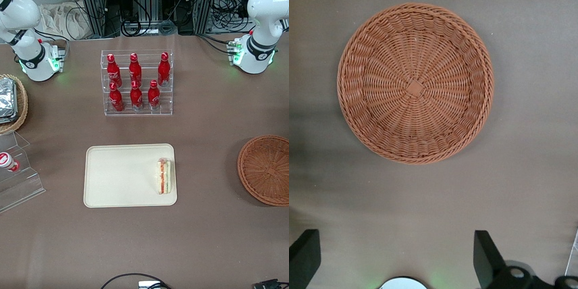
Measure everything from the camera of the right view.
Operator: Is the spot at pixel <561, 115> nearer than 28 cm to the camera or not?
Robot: No.
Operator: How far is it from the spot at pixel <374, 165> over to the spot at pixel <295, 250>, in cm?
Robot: 48.4 cm.
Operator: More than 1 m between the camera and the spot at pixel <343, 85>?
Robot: No.
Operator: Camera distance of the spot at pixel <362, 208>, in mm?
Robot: 634 mm.
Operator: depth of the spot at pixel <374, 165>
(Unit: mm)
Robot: 597 mm.
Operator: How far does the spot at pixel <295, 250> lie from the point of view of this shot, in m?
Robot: 0.119 m.
